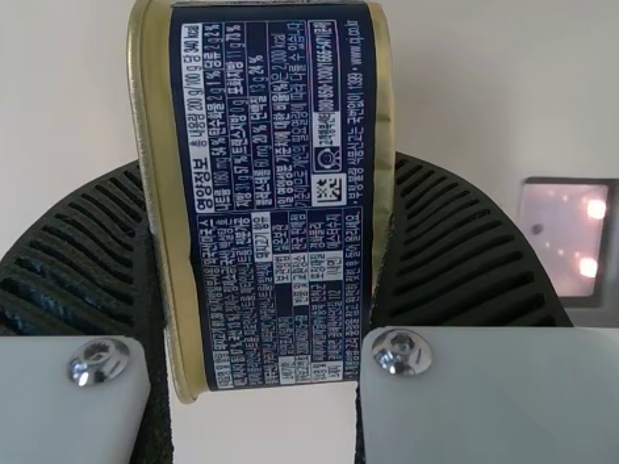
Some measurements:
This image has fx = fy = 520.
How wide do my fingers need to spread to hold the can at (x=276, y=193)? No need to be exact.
I'd put it at 5 centimetres.
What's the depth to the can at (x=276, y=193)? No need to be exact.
It's 10 centimetres away.
